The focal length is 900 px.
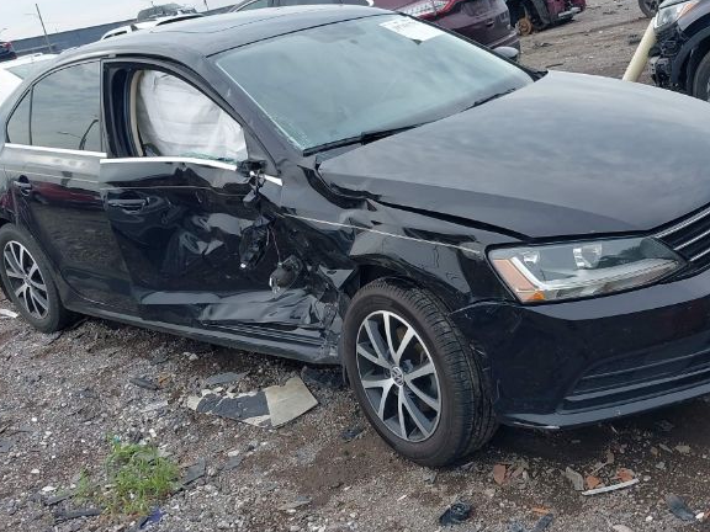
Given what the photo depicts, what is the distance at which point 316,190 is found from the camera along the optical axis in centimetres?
349

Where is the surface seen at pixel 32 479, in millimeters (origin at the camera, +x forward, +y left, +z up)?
(4144, 1453, -965)

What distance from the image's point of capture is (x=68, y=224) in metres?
4.94

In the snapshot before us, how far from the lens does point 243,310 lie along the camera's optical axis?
13.3ft

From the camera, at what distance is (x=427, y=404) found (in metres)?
3.27

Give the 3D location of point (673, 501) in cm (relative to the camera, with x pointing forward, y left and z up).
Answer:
(293, -106, -78)

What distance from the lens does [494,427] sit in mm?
3219

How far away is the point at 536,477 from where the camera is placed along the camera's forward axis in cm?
325

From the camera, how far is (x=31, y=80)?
5.42 meters

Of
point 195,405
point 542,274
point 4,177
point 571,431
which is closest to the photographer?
point 542,274

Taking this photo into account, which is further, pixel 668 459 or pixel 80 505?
pixel 80 505

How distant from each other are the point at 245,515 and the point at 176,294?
4.32 ft

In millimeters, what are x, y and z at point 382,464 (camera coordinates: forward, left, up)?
(3575, -111, -792)

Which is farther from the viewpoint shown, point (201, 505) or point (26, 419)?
point (26, 419)

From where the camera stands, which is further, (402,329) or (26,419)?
(26,419)

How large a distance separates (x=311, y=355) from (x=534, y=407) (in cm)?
110

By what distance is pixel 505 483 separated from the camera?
3.26 m

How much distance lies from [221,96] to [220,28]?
2.25 ft

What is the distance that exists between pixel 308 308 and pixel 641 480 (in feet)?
4.82

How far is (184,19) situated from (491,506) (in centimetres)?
378

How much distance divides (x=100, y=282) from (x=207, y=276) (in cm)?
102

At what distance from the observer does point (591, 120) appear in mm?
3535

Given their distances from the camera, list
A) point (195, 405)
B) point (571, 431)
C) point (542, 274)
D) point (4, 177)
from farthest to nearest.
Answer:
point (4, 177), point (195, 405), point (571, 431), point (542, 274)
